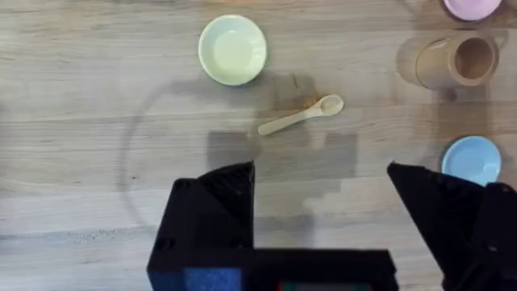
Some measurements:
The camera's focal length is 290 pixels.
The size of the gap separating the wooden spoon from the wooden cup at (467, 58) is 9.8 cm.
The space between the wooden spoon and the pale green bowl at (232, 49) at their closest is 5.4 cm.
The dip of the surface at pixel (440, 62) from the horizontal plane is 89°.
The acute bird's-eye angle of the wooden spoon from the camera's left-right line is 16°.
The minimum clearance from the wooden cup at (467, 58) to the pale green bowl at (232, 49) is 18.9 cm.
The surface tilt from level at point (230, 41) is 2°.
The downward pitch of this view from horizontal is 83°.
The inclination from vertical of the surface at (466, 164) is 88°.
